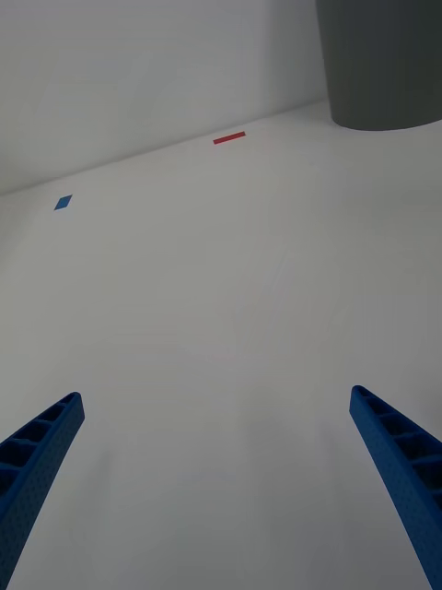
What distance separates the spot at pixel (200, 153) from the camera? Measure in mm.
around 495 millimetres
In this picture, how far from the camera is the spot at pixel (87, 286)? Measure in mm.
around 317 millimetres
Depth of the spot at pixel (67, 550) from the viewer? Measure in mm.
around 148 millimetres
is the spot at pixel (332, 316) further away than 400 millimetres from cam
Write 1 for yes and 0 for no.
0
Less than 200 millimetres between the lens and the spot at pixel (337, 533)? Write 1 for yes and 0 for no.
1
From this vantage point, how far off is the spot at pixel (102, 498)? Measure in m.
around 0.162 metres
